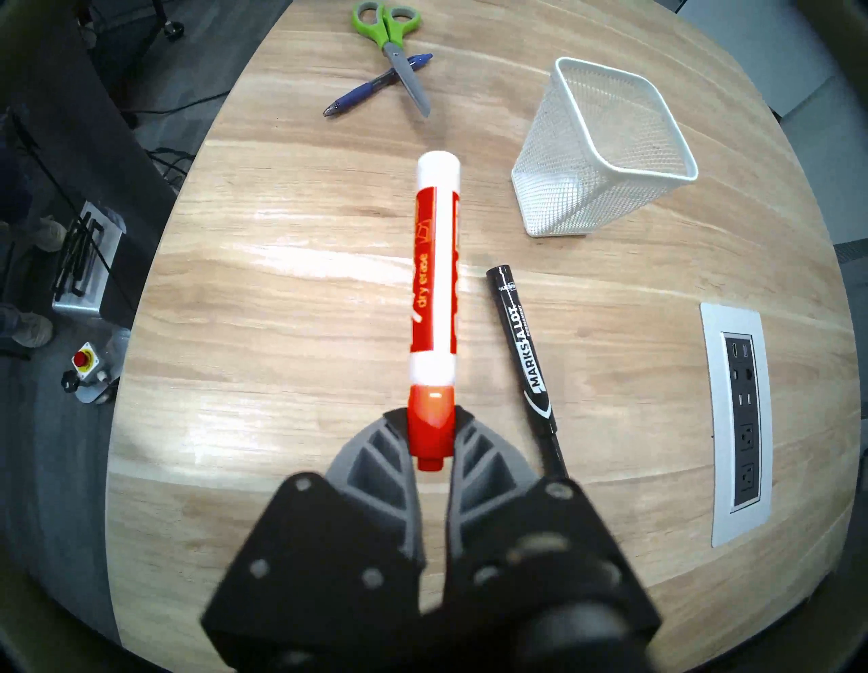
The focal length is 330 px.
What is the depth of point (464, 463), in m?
0.083
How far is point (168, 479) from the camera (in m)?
0.188
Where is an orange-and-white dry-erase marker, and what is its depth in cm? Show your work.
Position in the image: (434, 287)
Endpoints: (429, 472), (437, 151)
Size in the image = √((437 − 429)² + (472 − 151)²) = 321 px
Physical size ≈ 11.7 cm
Depth = focal length × physical size / size in the image = 330 × 11.7 / 321 = 12.0 cm
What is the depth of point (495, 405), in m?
0.242
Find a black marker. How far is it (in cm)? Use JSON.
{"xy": [521, 348], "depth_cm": 23.7}
